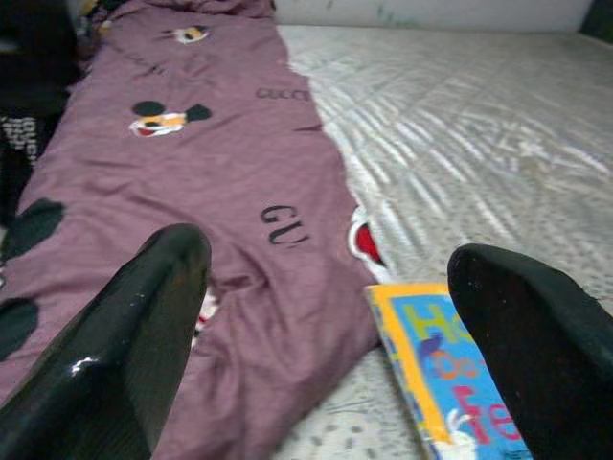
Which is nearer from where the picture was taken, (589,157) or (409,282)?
(409,282)

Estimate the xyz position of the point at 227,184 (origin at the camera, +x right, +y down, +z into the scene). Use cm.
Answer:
(-10.8, -5.9, 51.4)

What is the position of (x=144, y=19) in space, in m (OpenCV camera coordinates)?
(-0.442, -0.563, 1.034)

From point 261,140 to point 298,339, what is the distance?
1.325 feet

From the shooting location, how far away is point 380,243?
0.470m

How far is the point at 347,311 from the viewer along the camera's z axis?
1.064ft

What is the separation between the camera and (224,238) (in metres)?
0.418

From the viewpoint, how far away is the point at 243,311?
299 mm

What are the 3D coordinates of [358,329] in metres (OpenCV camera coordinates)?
(0.043, 0.086, 0.336)

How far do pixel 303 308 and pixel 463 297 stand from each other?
215 mm

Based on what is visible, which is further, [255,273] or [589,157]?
[589,157]

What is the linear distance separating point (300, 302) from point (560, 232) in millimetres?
407

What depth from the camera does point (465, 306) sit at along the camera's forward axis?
0.311 ft

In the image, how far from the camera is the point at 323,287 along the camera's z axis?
0.321 m

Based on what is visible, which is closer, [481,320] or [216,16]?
[481,320]

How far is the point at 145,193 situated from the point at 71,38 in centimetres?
93.2

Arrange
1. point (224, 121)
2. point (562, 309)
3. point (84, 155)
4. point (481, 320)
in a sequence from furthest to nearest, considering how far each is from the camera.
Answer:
point (224, 121), point (84, 155), point (481, 320), point (562, 309)

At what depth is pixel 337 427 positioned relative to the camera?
0.295 meters

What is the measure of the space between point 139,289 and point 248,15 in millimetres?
1261

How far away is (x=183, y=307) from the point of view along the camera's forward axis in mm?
83

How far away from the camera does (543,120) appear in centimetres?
82.0

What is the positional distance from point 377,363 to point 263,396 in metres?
0.125

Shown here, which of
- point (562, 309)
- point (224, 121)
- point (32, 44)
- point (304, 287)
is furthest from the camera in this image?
point (32, 44)
